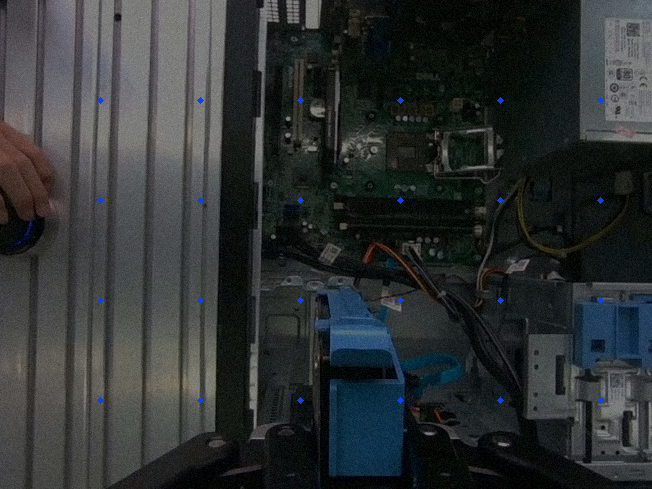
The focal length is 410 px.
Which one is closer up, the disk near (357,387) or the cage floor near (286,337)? The disk.
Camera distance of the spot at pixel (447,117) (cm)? 43.5 centimeters.
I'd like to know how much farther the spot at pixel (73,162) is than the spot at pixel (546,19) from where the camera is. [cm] 9.5 centimeters.
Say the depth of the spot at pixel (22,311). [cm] 42.5 centimeters.
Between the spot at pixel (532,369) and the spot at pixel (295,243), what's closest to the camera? The spot at pixel (532,369).
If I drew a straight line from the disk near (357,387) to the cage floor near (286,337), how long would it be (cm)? 33.3 centimeters.
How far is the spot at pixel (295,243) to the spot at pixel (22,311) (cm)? 30.5 centimeters.
